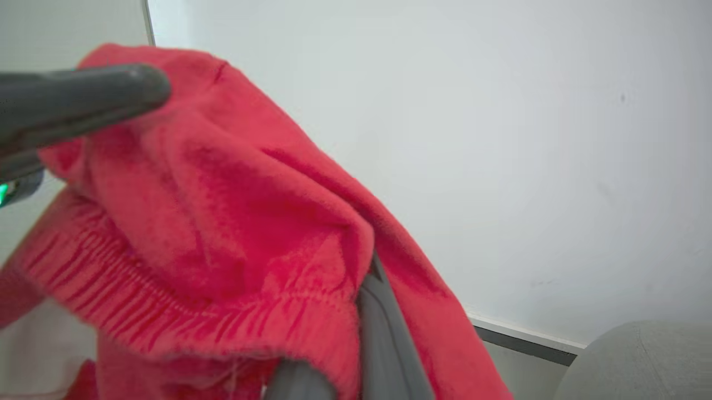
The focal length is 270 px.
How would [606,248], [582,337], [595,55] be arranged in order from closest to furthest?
1. [595,55]
2. [606,248]
3. [582,337]

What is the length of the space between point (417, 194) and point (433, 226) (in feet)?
0.288

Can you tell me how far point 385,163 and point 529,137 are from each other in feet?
0.963

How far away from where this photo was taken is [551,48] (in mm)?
435

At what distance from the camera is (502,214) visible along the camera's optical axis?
57.1 cm

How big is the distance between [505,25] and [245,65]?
0.613 metres

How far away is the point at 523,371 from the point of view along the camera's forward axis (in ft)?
1.980

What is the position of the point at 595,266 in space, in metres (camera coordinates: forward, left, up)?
(0.527, -0.483, -0.092)

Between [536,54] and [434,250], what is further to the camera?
[434,250]

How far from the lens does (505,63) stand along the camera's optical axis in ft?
1.547

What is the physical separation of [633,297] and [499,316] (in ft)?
0.862

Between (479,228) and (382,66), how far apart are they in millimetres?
406

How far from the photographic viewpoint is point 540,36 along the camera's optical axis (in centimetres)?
43.4

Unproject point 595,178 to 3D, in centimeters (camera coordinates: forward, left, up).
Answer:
(47.3, -43.4, 7.8)

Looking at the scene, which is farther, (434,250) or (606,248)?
(434,250)

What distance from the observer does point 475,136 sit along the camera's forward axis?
21.25 inches

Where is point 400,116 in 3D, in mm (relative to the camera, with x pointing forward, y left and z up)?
(591, -100, 228)

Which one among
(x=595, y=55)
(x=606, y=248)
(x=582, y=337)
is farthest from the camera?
(x=582, y=337)

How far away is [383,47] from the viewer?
1.813ft

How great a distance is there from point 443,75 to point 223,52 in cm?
58.2

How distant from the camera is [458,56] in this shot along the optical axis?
50.0cm

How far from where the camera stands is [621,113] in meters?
0.423

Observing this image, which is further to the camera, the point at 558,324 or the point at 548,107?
the point at 558,324
